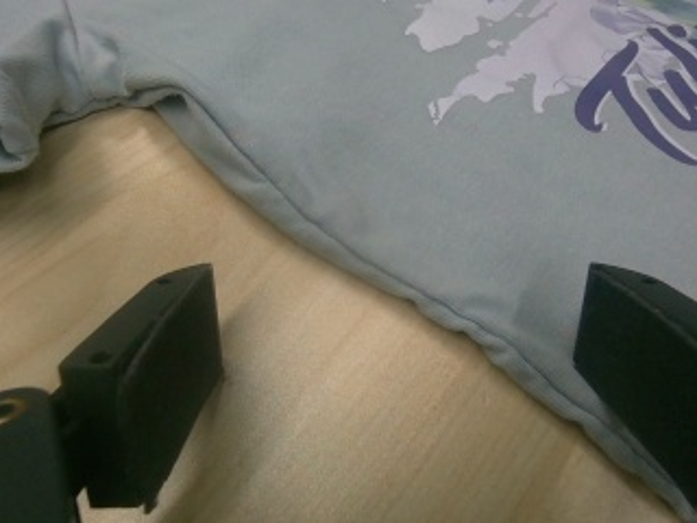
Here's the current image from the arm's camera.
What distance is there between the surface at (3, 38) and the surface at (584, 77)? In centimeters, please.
about 18.6cm
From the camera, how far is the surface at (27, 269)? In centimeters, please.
about 11.4cm
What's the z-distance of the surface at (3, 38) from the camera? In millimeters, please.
about 154mm
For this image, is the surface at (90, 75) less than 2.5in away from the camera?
no
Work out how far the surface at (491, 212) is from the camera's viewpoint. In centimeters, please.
about 11.9cm
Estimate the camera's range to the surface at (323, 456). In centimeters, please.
about 9.4cm
